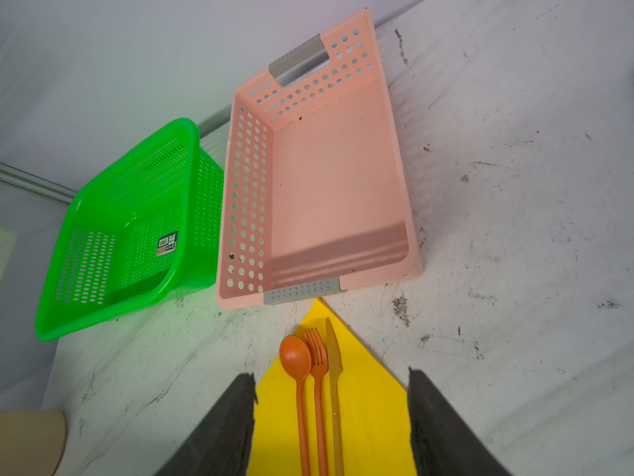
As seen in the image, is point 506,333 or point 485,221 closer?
point 506,333

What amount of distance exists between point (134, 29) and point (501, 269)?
570 millimetres

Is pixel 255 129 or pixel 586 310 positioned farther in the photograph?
pixel 255 129

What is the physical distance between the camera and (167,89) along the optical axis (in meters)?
0.499

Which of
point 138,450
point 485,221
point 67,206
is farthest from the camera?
point 67,206

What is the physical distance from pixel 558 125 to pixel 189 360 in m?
0.508

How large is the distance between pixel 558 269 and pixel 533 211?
1.99 inches

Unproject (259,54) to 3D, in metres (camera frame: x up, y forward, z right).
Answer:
(0.287, 0.449, -0.094)

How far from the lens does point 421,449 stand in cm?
8.1

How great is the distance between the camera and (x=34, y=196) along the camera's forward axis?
684mm

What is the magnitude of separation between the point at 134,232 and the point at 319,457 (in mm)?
533

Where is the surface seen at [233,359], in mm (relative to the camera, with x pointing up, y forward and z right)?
(-146, 362, -107)

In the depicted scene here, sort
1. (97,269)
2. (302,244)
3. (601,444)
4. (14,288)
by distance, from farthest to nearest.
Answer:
(14,288) > (97,269) > (302,244) > (601,444)

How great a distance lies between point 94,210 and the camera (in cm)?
55.3

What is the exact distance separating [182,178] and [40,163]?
0.418 m

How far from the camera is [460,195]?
27.1cm

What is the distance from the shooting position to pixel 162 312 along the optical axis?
46.4 centimetres

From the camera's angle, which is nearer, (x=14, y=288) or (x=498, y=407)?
(x=498, y=407)

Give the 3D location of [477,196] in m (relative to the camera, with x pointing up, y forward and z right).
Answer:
(0.039, 0.263, 0.159)

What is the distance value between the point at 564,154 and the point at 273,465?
401 mm

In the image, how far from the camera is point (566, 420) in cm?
19.3

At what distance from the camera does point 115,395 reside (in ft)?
1.528

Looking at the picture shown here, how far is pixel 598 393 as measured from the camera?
0.188 metres
